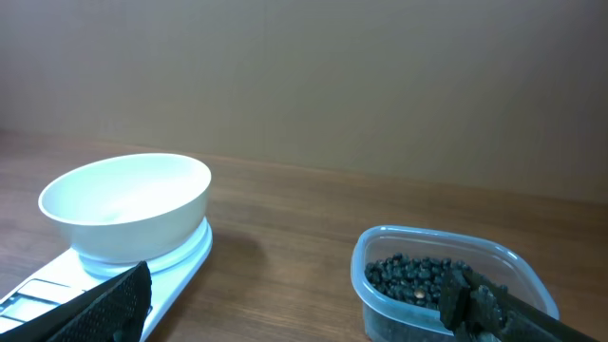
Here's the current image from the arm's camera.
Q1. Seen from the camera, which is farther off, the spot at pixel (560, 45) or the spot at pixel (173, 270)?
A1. spot at pixel (560, 45)

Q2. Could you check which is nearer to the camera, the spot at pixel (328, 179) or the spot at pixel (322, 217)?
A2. spot at pixel (322, 217)

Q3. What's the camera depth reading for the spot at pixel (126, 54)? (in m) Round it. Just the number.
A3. 0.64

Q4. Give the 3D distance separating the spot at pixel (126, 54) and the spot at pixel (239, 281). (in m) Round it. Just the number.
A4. 0.55

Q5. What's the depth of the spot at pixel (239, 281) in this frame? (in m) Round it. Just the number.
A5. 0.35

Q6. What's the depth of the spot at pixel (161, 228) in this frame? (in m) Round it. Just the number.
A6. 0.29

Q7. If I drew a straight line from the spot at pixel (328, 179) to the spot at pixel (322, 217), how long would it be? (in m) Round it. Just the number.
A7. 0.14

